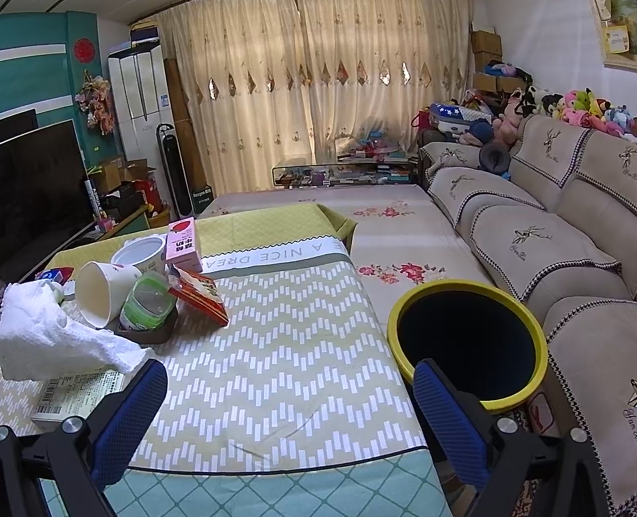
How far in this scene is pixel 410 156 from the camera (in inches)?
97.56

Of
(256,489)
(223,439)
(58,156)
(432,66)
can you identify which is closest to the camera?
(256,489)

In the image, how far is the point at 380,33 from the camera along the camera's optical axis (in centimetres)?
211.9

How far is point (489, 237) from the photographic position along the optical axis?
1.165 m

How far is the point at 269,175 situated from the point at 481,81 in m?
2.233

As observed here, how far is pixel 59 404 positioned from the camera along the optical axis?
0.176 metres

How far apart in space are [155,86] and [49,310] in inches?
106.49

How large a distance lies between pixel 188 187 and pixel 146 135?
25.63 inches

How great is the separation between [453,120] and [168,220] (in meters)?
2.479

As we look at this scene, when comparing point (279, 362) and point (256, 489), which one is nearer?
point (256, 489)

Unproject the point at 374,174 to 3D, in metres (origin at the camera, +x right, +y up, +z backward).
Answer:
(0.493, 0.737, -2.509)

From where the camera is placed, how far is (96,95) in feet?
5.525

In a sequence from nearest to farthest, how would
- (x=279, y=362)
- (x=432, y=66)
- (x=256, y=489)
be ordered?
(x=256, y=489)
(x=279, y=362)
(x=432, y=66)

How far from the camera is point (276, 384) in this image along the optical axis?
0.248 meters

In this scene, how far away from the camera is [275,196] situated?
241.9 centimetres

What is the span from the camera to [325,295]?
0.359m

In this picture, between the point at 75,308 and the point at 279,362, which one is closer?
the point at 279,362

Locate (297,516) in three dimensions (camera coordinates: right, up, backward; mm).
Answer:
(-9, -174, -145)

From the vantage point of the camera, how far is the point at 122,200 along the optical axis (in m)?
1.836

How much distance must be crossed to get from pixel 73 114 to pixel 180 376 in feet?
8.559

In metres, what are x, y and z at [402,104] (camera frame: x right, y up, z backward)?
(0.818, 1.462, -2.483)

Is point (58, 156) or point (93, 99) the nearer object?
point (58, 156)

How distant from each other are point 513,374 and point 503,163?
1.939 meters
